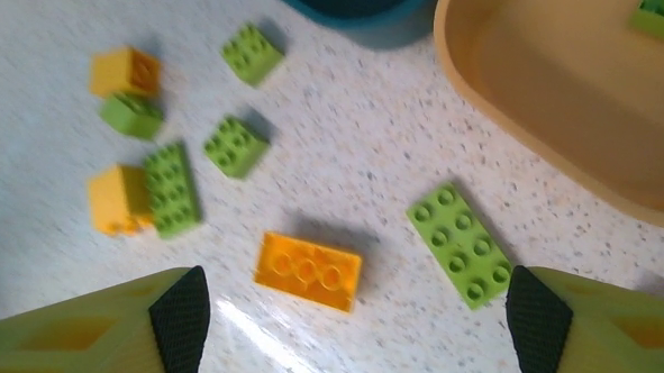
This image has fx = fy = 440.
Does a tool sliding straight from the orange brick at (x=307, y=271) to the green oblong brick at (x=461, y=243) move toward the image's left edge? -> No.
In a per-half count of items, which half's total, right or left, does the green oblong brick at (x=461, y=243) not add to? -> Left.
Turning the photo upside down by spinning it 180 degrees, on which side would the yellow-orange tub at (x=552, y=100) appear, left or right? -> Left.
